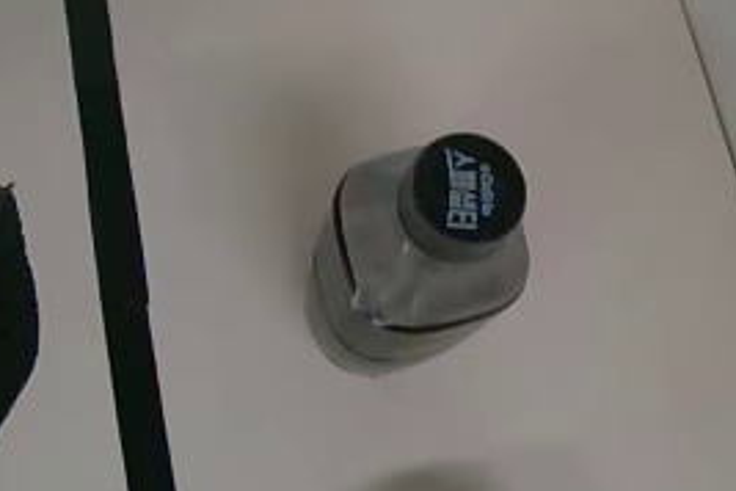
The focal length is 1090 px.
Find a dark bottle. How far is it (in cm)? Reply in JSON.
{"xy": [420, 255], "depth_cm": 36.0}
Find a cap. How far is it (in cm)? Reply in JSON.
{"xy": [464, 188], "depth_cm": 34.8}
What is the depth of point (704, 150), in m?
0.576
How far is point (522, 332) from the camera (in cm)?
51.0
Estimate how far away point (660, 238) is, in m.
0.548
